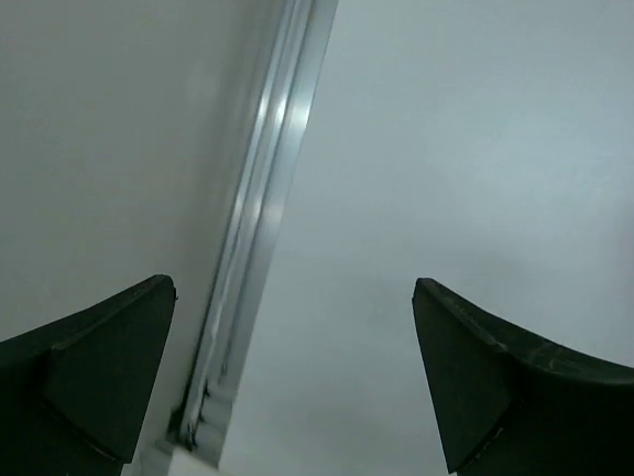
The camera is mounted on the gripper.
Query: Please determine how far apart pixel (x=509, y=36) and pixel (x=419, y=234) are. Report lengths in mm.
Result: 186
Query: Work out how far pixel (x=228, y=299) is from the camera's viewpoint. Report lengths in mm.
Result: 482
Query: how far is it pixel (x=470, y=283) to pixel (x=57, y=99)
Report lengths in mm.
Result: 343
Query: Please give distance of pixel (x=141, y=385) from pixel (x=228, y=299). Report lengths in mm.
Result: 363
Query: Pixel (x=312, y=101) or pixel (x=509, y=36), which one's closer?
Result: pixel (x=509, y=36)
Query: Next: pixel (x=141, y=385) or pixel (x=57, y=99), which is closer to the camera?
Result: pixel (x=141, y=385)
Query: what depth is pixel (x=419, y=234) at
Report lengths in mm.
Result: 388
